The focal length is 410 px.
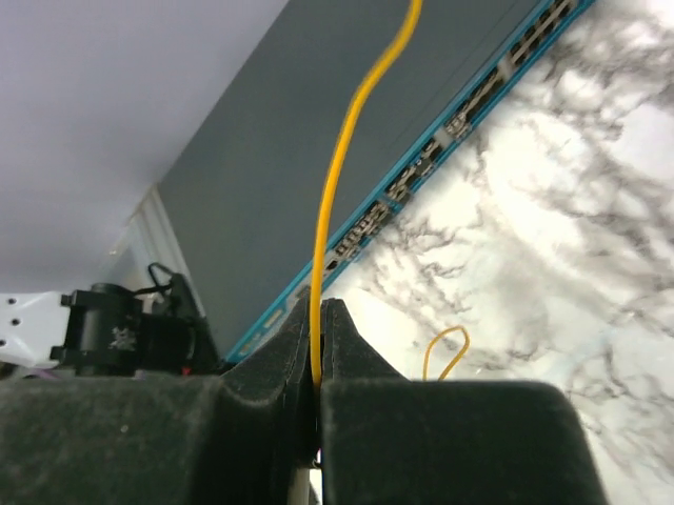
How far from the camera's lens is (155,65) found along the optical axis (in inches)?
21.32

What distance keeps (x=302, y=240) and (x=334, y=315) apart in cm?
24.9

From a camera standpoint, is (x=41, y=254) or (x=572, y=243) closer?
(x=572, y=243)

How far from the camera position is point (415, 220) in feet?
1.154

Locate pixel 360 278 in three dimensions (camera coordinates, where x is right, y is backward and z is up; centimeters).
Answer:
(1.9, -37.1, -2.1)

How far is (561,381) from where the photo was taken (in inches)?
10.17

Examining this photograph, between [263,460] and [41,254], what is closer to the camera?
[263,460]

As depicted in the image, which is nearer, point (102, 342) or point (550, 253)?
point (550, 253)

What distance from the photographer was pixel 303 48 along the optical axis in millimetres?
434

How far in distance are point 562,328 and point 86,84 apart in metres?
0.590

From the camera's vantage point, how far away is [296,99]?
42.0 cm

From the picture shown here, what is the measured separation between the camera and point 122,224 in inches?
26.35

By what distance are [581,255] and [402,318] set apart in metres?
0.137

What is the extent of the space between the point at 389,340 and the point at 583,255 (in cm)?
15.5

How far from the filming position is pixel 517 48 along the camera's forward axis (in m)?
0.305

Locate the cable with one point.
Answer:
(325, 208)

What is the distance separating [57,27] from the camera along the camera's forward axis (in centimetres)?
46.8

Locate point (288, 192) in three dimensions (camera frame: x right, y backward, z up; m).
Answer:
(-0.049, -0.393, 0.060)
